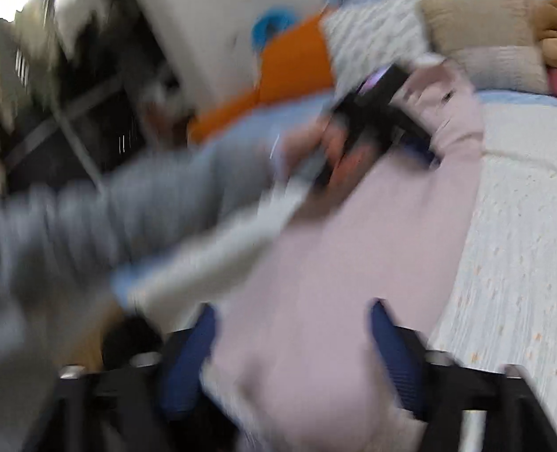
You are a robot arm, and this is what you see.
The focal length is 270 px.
The point at 350,28: how much farther than the point at 370,138, in centimeters? Just the number. 51
The point at 93,122: how much farther than the point at 198,21, in centimeters? Just the number. 93
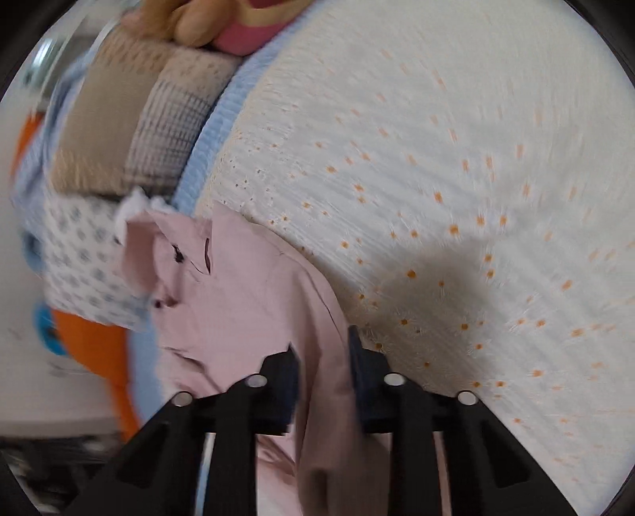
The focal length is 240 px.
The point at 127,367: how much farther than the point at 410,200, in centimeters? Just the number. 61
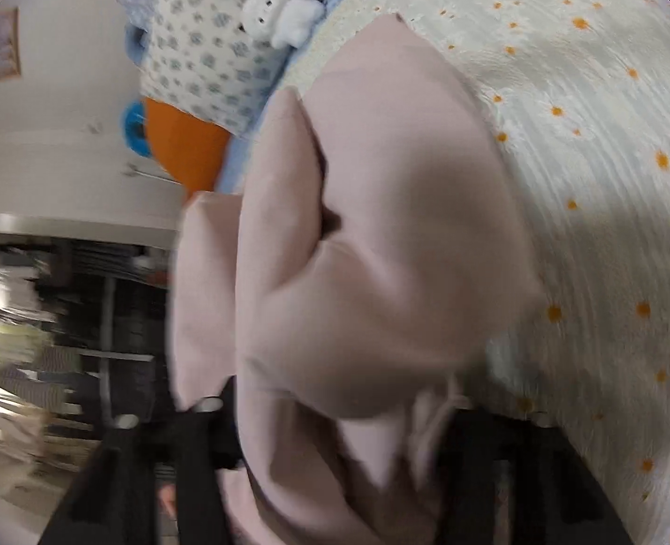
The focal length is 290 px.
The point at 106,291: how much farther than the point at 136,150, in centimeters? Just the number. 111
